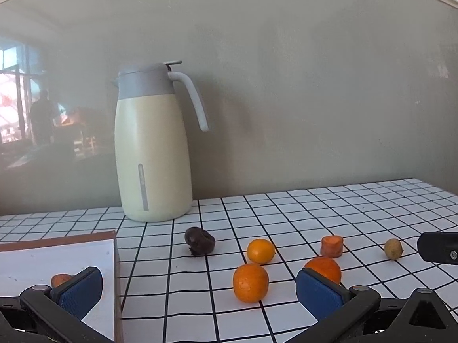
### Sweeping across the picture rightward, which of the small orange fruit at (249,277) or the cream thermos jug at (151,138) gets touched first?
The cream thermos jug

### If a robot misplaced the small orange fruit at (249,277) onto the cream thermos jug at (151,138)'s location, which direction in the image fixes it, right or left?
Right

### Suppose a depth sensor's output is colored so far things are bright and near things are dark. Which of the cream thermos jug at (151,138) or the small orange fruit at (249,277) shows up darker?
The small orange fruit

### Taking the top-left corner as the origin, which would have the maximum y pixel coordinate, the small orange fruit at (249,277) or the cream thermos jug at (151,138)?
The small orange fruit

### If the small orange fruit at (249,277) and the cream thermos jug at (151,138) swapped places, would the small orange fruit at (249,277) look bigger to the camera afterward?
No

